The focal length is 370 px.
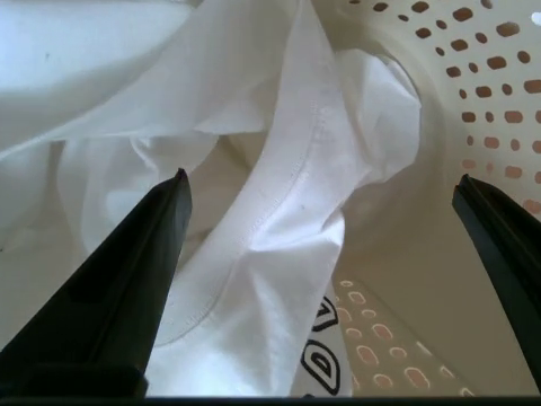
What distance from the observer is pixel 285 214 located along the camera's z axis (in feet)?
0.690

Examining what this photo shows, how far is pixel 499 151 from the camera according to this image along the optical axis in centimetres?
42.8

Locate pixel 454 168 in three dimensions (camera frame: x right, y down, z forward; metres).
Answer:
(0.258, -0.048, 0.492)

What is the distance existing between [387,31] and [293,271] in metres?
0.360

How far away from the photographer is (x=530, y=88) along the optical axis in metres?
0.360

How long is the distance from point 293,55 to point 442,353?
30.0cm

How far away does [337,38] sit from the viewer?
0.434 metres

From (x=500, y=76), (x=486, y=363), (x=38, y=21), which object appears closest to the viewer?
(x=38, y=21)

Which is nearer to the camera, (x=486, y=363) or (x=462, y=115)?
(x=486, y=363)

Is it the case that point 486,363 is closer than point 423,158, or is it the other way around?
point 486,363

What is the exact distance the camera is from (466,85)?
16.92 inches

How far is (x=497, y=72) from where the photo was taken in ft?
1.246

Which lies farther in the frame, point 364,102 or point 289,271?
point 364,102

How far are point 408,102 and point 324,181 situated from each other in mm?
323

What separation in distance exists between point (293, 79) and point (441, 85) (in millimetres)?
353

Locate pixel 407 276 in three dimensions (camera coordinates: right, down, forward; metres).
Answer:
(0.167, 0.090, 0.433)

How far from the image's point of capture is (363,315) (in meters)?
0.388

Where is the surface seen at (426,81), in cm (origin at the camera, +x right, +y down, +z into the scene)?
(20.9, -16.2, 47.5)

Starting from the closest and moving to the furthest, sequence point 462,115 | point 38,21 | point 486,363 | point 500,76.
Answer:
1. point 38,21
2. point 486,363
3. point 500,76
4. point 462,115

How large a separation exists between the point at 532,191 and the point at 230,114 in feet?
1.269

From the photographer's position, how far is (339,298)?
417mm

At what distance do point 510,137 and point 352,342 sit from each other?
301 millimetres

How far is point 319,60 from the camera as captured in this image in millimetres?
202
